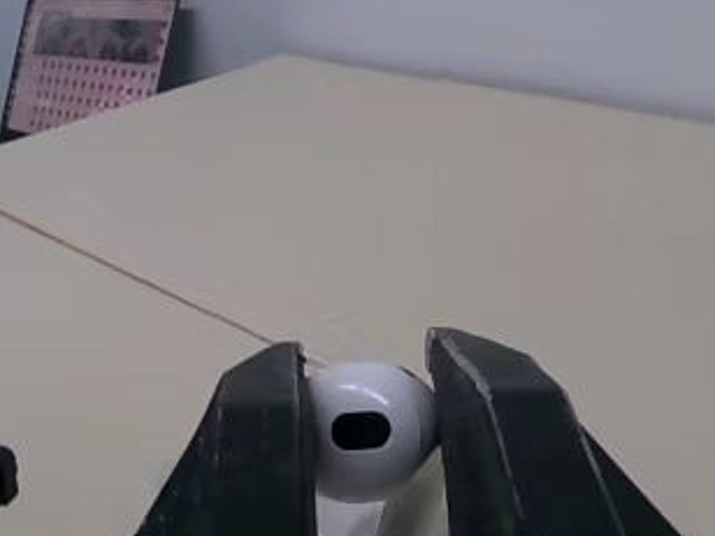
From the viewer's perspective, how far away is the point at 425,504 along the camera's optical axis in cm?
10.9

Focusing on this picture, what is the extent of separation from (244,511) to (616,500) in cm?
2.8

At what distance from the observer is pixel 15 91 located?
107.4 centimetres

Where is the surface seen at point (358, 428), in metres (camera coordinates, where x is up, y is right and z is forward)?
(-0.017, 0.000, 0.094)

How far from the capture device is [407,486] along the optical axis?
104 mm

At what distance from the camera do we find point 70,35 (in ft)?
3.31

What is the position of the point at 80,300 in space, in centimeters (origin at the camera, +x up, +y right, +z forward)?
(-1.7, -13.8, 44.2)

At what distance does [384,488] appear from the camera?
0.09 m

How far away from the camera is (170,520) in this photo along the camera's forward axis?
6.9 cm

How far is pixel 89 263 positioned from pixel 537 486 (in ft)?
1.46

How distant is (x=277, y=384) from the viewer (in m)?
0.08

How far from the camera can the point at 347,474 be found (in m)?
0.09

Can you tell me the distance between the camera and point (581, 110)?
65.8 centimetres

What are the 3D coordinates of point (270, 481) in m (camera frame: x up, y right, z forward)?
(-0.016, -0.007, 0.069)
